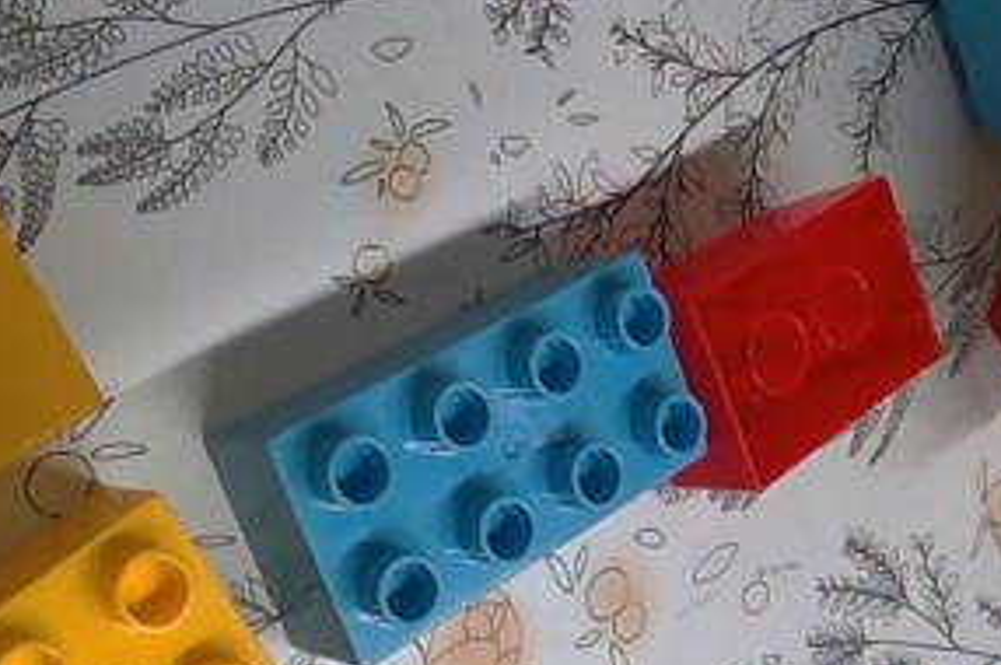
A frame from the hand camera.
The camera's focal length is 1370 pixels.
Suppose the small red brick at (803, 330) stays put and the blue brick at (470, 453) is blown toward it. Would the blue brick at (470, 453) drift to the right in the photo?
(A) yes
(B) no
(A)

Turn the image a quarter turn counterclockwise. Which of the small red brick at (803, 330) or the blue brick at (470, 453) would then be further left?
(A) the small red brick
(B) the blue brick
(A)

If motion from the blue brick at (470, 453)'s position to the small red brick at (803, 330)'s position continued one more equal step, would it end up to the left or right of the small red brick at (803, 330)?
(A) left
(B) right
(B)

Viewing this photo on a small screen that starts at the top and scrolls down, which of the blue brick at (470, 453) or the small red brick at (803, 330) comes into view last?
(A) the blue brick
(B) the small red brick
(A)

